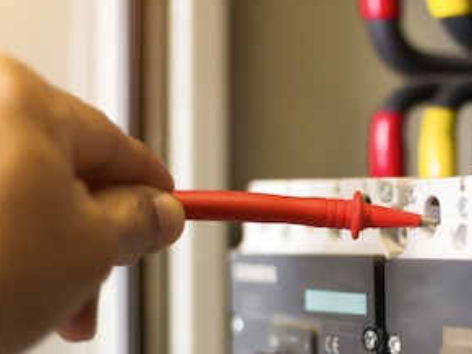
the red test probe at pixel 292,210 distance from viewpoint: 23 inches
